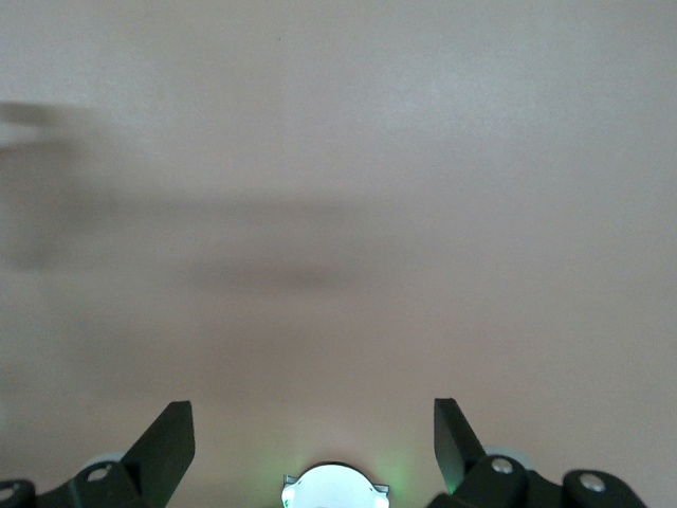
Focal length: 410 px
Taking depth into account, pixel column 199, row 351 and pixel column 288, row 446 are 23 centimetres apart.
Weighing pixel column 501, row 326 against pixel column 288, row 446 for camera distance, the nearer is pixel column 501, row 326.
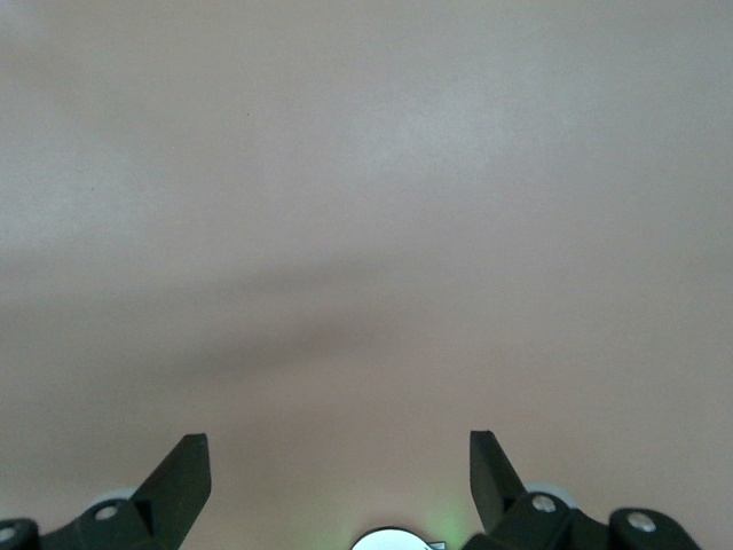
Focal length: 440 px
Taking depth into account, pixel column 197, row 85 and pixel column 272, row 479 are 60 centimetres apart.
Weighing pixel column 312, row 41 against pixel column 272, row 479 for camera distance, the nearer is pixel column 312, row 41.
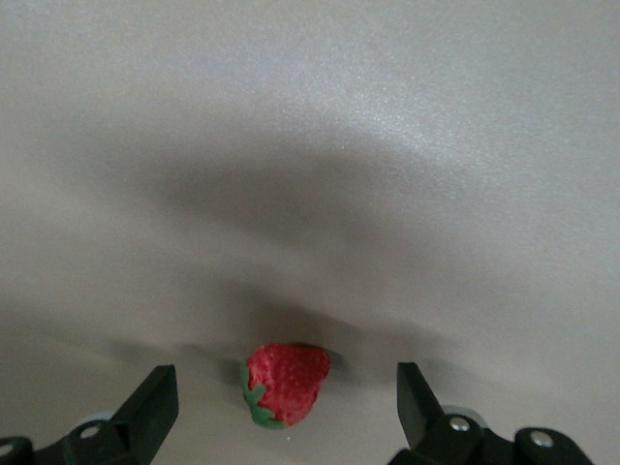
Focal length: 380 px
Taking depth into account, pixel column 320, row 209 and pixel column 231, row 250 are 4 centimetres apart.
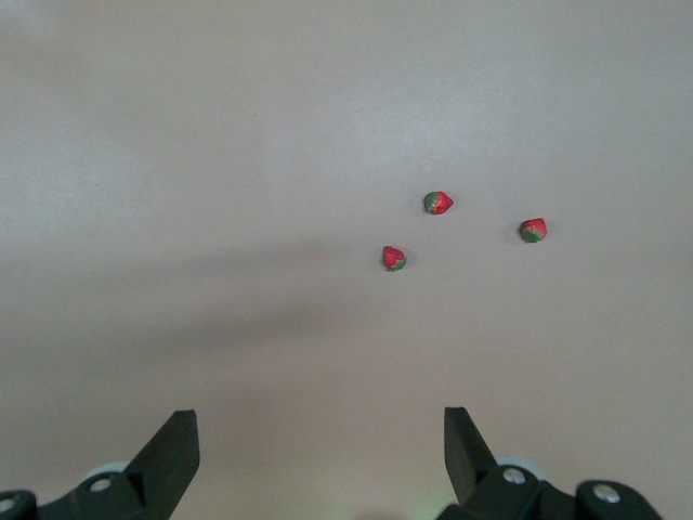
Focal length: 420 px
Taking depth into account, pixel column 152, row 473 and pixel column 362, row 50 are 56 centimetres apart.
